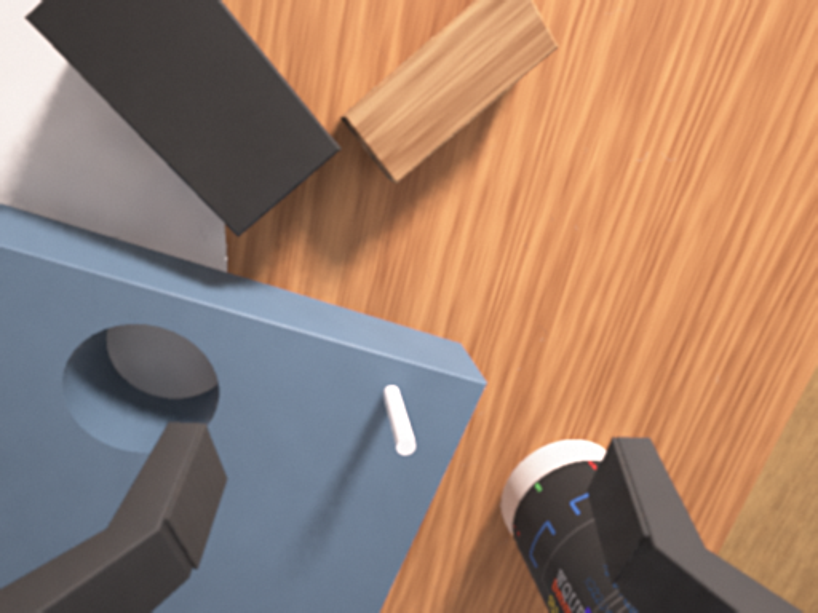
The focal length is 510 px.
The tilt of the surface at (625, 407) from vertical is 90 degrees.
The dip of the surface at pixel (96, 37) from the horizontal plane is 0 degrees.
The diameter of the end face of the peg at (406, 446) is 5 mm.
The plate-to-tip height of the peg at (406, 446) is 31 mm.
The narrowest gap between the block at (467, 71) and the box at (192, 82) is 7 mm.
